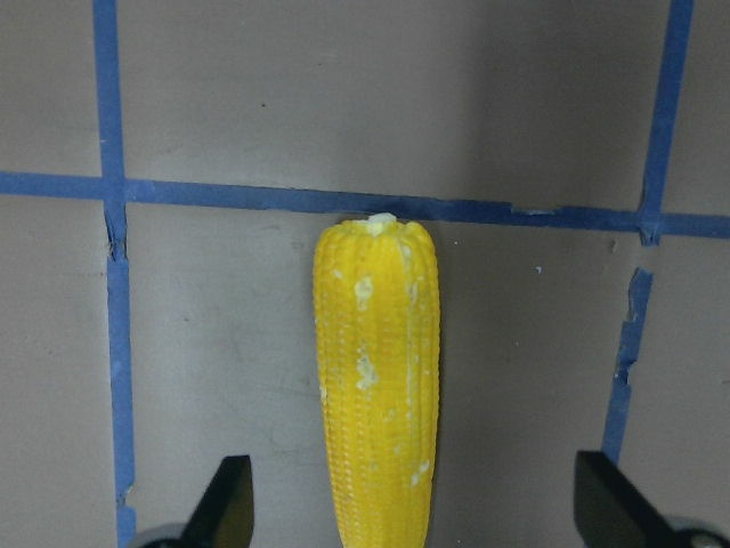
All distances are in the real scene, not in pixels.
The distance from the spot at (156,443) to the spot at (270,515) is 6.8 cm.
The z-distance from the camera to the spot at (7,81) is 22.4 cm.
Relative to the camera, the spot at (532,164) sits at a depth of 23.1 cm.
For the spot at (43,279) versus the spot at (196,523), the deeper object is the spot at (43,279).
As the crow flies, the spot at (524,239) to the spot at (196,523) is 17.9 cm.
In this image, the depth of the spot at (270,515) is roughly 27.1 cm.
